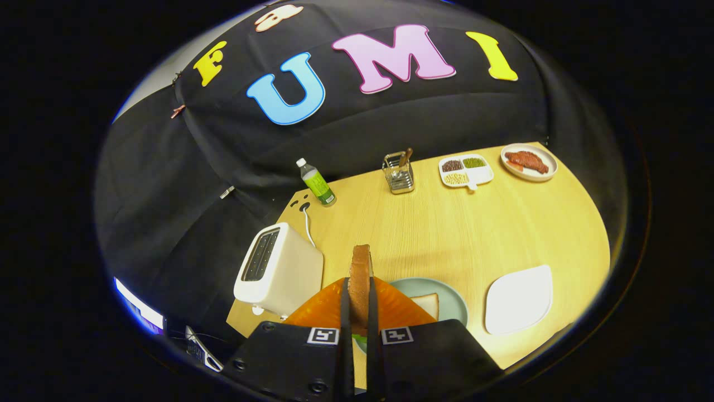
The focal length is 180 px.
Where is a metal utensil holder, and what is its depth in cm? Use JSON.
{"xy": [397, 173], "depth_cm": 50.1}
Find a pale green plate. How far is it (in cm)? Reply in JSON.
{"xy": [454, 298], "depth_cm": 24.4}
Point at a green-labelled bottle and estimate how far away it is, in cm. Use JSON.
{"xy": [317, 183], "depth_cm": 59.9}
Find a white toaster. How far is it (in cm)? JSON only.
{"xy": [277, 269], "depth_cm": 27.5}
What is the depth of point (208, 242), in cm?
67.6
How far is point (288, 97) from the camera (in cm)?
53.9
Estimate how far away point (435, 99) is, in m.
0.477
